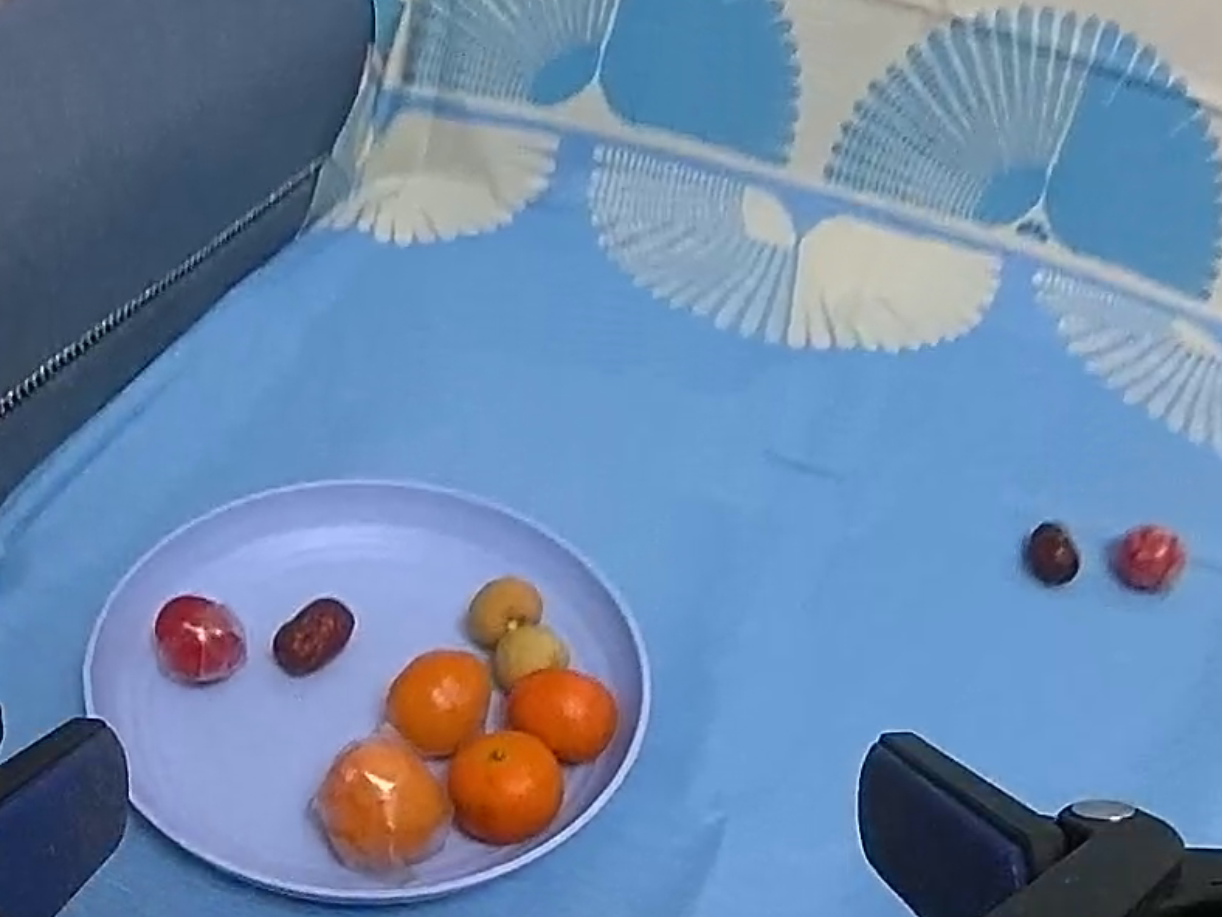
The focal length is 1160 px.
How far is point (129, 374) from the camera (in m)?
0.58
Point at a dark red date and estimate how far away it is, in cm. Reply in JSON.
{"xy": [318, 632], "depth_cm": 42.2}
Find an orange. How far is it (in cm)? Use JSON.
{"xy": [507, 785], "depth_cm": 36.1}
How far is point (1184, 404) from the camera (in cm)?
61.0
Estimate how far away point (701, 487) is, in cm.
53.9
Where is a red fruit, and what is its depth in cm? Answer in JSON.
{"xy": [197, 640], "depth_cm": 40.5}
